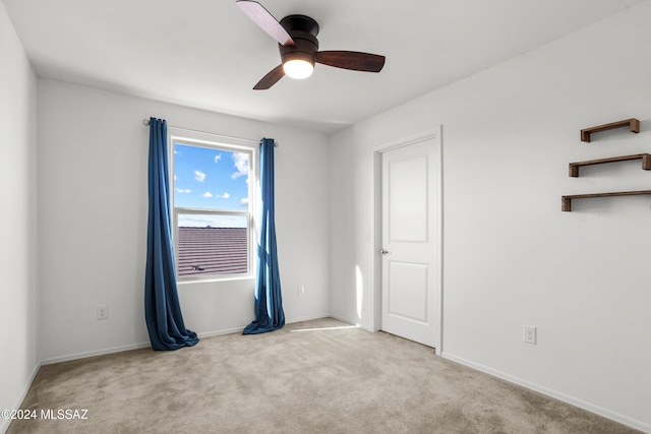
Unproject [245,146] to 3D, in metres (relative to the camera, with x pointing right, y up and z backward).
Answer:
(-0.95, 0.83, -4.28)

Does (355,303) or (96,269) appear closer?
(96,269)

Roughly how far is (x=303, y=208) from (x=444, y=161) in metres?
1.98

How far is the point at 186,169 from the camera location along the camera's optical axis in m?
3.97

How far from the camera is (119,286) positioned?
3459 millimetres

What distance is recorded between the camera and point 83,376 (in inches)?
112

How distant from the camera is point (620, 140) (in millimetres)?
2223

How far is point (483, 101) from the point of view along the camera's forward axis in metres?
3.00

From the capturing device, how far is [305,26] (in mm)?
2271

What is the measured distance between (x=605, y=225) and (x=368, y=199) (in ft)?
7.75

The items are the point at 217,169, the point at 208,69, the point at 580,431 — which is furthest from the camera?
the point at 217,169

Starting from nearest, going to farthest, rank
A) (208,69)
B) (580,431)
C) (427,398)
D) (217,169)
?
(580,431)
(427,398)
(208,69)
(217,169)

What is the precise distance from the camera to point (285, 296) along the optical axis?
4.50m

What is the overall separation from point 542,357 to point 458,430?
0.93m

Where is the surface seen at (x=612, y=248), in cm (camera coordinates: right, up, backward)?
(178, -20, -223)

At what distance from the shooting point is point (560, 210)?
2.48 meters

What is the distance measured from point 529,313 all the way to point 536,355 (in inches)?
11.5

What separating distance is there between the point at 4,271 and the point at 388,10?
2.80 meters

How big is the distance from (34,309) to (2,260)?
1.07 m

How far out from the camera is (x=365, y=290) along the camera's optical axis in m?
4.27

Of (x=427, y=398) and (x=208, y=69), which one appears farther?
(x=208, y=69)

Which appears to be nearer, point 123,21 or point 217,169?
point 123,21

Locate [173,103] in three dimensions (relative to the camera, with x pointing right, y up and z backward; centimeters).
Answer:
(-160, 120, -378)
